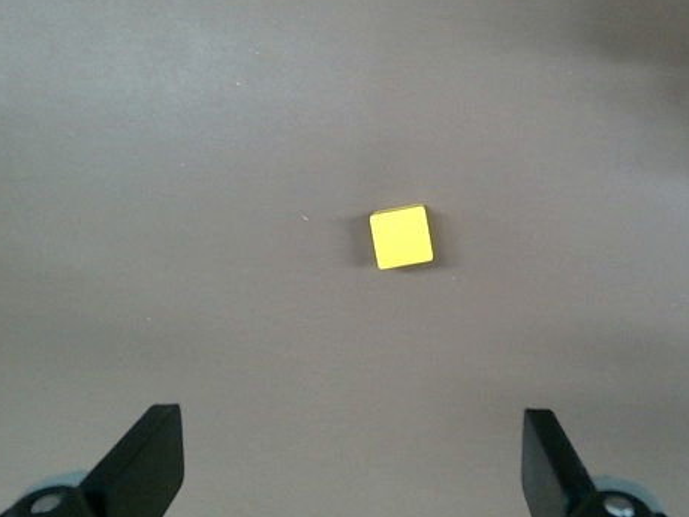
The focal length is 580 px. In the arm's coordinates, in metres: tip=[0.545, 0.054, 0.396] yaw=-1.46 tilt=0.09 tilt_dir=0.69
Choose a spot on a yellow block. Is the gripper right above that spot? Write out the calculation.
Yellow block: pixel (400, 228)
Spot straight below the gripper: (399, 261)
Offset right in the picture ≈ 0.001 m
Offset up in the picture ≈ 0.029 m
Picture right, in the arm's axes = (cos(yaw), sin(yaw)) = (cos(-1.46), sin(-1.46)) = (0.111, -0.994)
Picture up, in the arm's axes = (-sin(yaw), cos(yaw)) = (0.994, 0.111)
Move = offset right × picture right + offset up × picture up = 0.001 × (0.111, -0.994) + 0.029 × (0.994, 0.111) = (0.029, 0.002) m
New position = tip + move = (0.545, 0.054) + (0.029, 0.002) = (0.574, 0.056) m
Length of the move = √(0.029² + 0.002²) = 0.029 m
Lined up (within 0.02 m)? 0.029 ≥ 0.02, so no
